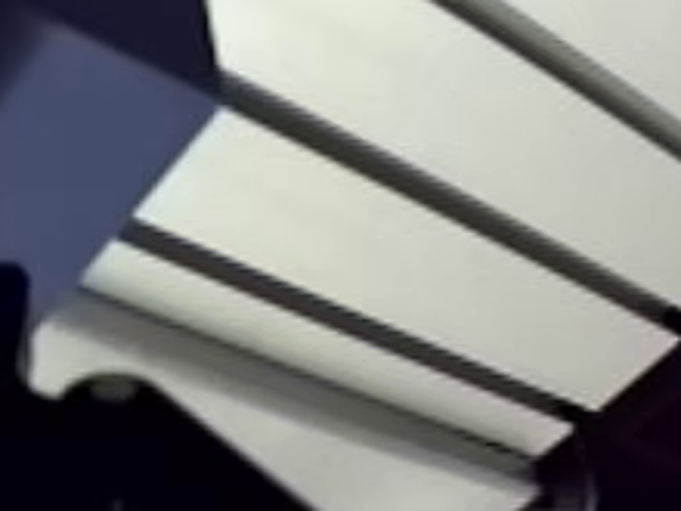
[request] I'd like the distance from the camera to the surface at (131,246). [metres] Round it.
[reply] 0.31 metres.
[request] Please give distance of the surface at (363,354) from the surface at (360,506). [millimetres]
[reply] 63 millimetres.
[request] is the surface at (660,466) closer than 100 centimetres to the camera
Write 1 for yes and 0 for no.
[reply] 0
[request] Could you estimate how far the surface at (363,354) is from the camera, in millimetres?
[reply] 355 millimetres.
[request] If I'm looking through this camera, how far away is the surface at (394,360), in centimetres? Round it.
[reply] 36 centimetres.
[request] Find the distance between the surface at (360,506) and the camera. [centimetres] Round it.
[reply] 39 centimetres.
